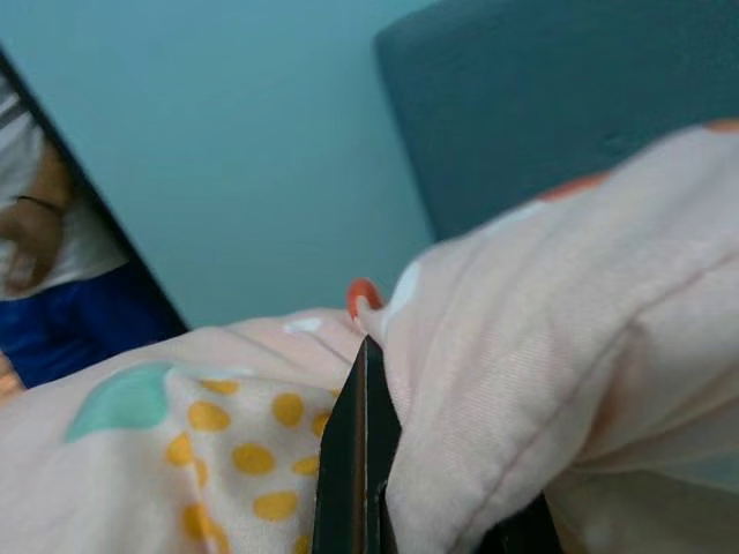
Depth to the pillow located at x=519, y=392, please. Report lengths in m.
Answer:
0.058 metres
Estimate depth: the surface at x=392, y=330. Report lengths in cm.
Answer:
8.7 centimetres
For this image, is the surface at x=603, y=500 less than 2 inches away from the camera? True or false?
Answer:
false
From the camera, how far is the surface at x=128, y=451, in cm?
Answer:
9.3 centimetres
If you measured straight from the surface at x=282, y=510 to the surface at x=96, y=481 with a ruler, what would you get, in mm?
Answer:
38 millimetres
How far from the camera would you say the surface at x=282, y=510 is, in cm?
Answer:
8.1 centimetres
